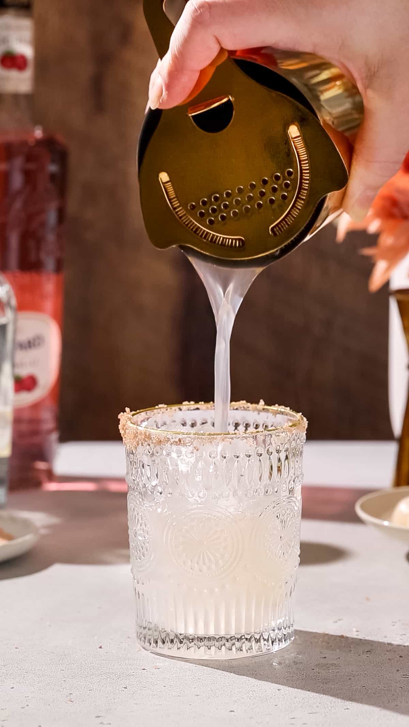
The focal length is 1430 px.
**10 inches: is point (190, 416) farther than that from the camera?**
Yes

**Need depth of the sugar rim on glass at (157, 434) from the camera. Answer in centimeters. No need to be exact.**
That's 61 centimeters.

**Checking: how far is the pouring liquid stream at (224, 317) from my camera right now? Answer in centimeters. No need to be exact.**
That's 66 centimeters.

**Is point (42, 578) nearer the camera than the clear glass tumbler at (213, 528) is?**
No

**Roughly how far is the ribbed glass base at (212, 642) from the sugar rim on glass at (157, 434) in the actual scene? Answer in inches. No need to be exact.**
I get 4 inches.

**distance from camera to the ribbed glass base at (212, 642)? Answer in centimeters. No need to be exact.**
Somewhere near 62 centimeters.

